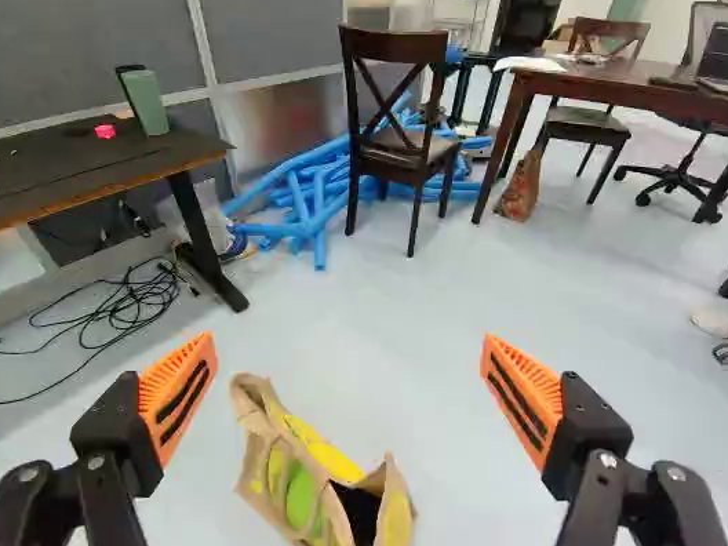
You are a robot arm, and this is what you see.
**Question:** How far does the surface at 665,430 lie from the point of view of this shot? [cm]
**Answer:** 103

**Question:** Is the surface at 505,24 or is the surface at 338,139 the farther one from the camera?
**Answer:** surface at 505,24

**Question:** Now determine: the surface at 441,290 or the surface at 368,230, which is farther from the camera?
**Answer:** surface at 368,230

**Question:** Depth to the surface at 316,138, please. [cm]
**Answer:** 201

